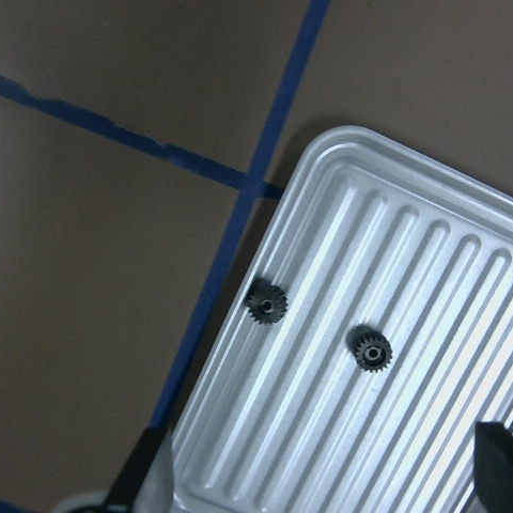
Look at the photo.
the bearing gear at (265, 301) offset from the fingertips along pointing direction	123mm.
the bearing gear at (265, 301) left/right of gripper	Left.
